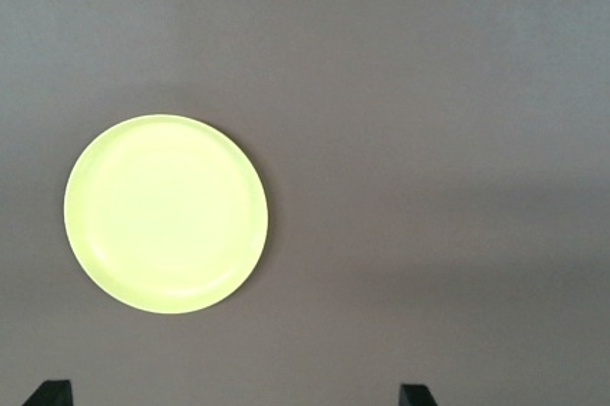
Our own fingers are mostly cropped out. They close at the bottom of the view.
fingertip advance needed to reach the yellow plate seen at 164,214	353 millimetres.
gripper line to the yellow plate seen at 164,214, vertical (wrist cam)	3 millimetres up.
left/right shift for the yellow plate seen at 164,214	92 millimetres to the left.
